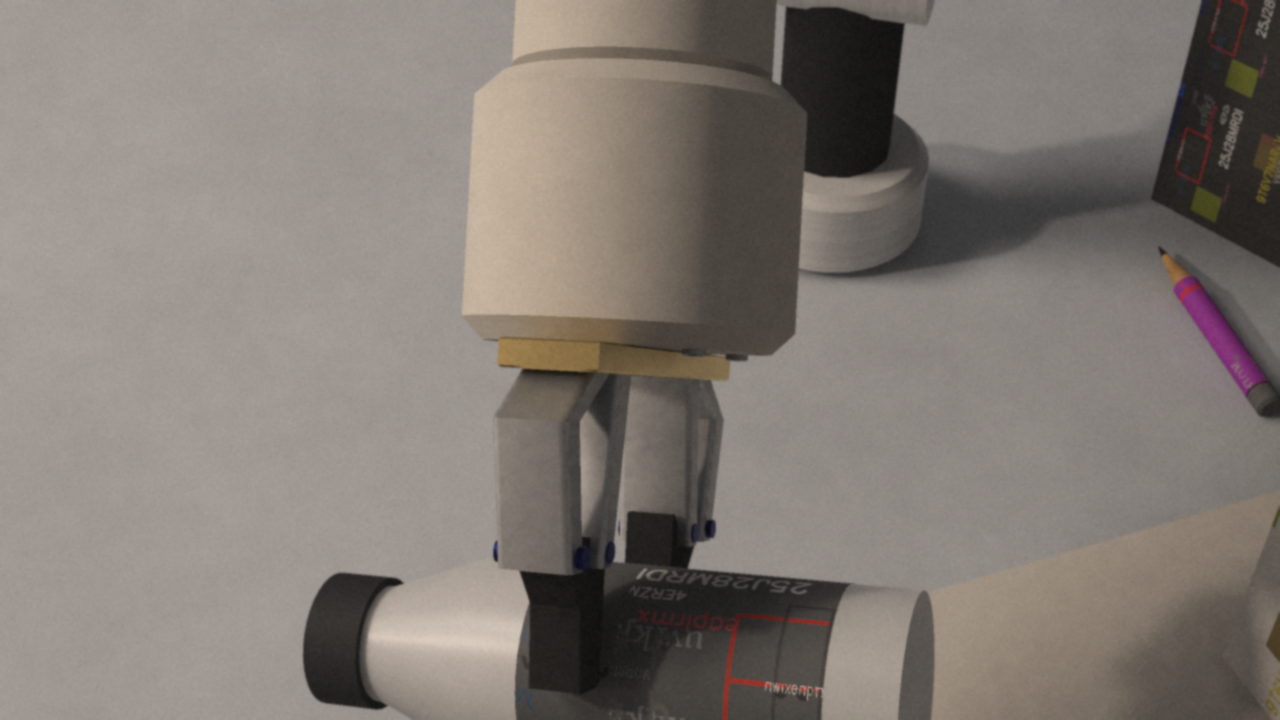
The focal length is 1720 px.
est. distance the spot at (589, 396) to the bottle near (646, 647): 5.6 centimeters
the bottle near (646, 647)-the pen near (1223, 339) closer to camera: the bottle
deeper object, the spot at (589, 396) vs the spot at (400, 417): the spot at (400, 417)
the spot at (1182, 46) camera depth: 73.2 centimeters
